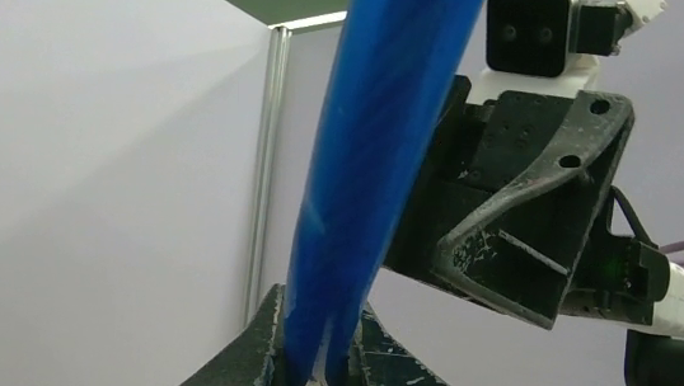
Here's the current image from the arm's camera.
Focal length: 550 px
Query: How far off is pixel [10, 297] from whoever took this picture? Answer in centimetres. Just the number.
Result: 74.8
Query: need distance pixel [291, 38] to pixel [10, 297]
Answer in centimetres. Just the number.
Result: 78.4
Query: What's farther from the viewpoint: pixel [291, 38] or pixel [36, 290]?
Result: pixel [291, 38]
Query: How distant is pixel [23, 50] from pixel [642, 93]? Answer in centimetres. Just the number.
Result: 91.0
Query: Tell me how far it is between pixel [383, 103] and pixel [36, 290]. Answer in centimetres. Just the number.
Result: 86.0
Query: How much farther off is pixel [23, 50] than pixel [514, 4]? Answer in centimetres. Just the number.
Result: 49.0
